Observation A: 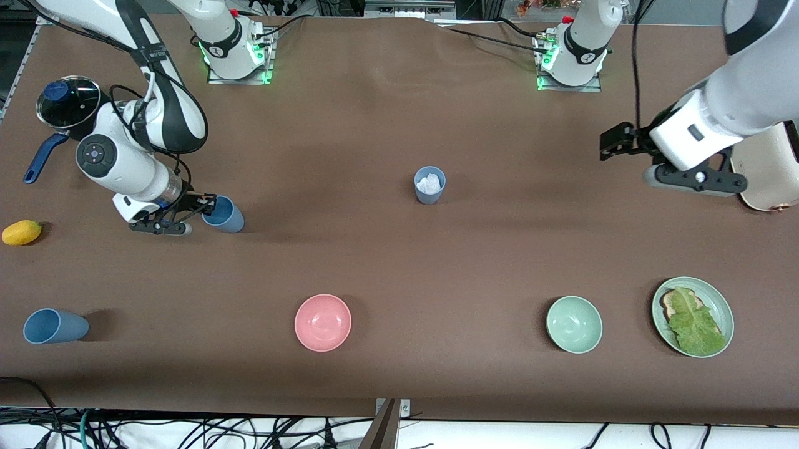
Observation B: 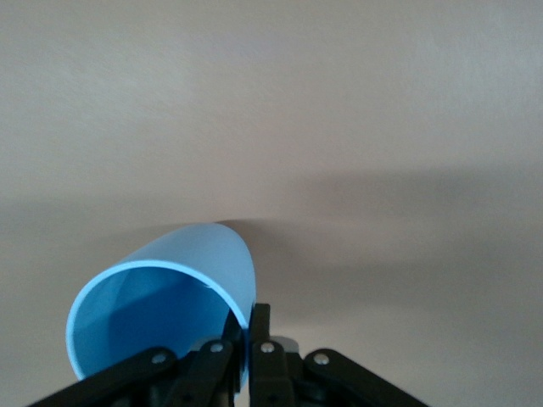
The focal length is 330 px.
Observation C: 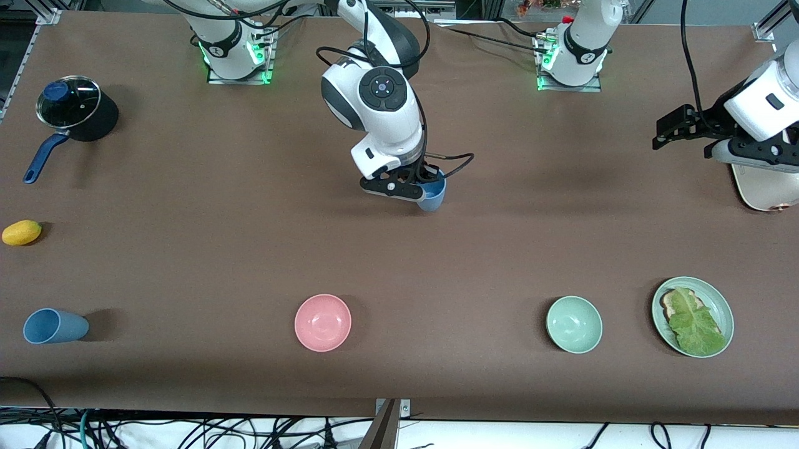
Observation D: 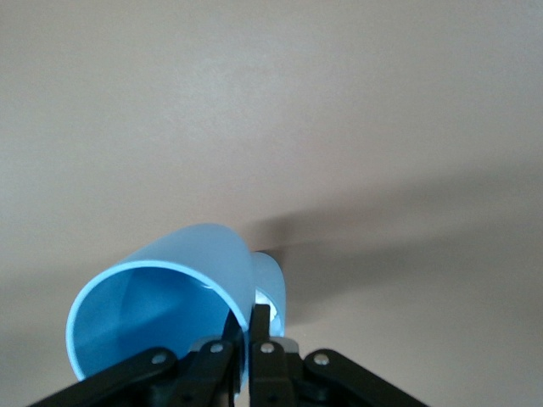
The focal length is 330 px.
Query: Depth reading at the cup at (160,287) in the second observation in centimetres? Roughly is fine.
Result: 21
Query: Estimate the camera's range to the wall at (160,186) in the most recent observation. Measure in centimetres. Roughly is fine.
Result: 36
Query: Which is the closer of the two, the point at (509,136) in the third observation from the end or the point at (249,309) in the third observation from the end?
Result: point at (249,309) in the third observation from the end
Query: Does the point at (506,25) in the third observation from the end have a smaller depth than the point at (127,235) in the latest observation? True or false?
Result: true
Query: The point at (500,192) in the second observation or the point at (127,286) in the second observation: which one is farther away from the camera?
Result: point at (500,192) in the second observation
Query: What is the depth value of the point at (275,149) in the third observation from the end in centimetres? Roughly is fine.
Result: 23
